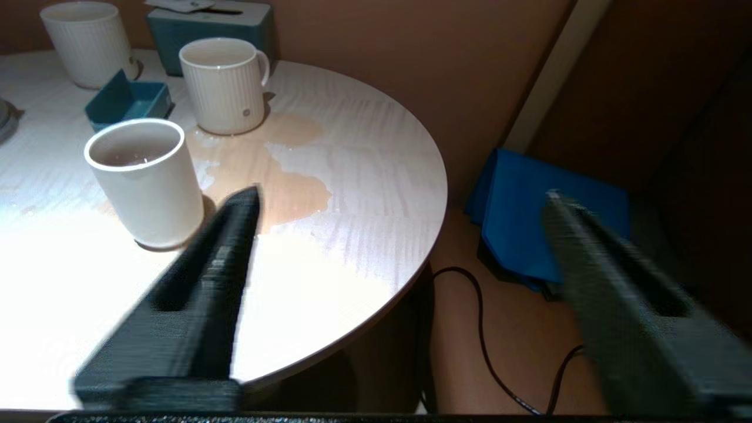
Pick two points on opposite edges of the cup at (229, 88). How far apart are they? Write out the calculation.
Physical span ~ 12.5 cm
Endpoints: (219, 37), (239, 133)
Span in pixels = sqrt((239 - 219)**2 + (133 - 37)**2) = 98 px
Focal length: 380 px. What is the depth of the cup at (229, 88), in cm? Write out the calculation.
Distance = focal length * physical span / span in pixels = 380 * 12.5 / 98 = 48.5 cm
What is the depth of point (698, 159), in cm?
65.0
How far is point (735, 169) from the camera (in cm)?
58.2
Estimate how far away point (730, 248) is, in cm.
57.6
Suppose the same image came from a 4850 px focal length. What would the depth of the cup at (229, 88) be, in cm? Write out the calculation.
Distance = focal length * physical span / span in pixels = 4850 * 12.5 / 98 = 618.6 cm
